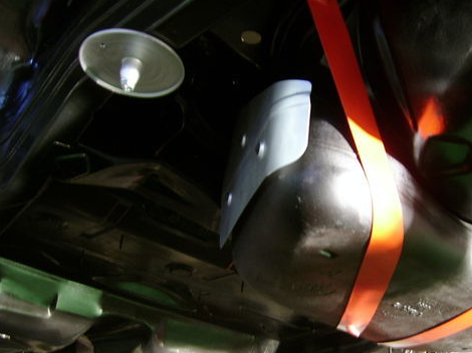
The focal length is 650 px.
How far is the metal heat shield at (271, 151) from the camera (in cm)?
80.7
